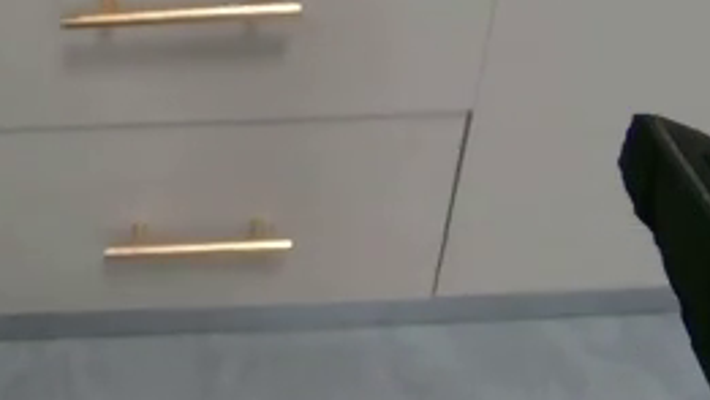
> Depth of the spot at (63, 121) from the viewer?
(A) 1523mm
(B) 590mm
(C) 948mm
(B)
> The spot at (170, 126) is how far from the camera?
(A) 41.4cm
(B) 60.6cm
(B)
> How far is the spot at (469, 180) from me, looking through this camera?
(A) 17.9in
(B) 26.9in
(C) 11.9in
(B)
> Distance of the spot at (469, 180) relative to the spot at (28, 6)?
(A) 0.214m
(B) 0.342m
(B)
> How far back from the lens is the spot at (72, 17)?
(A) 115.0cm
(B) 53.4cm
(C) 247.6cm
(B)
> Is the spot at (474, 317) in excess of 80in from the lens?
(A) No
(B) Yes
(A)
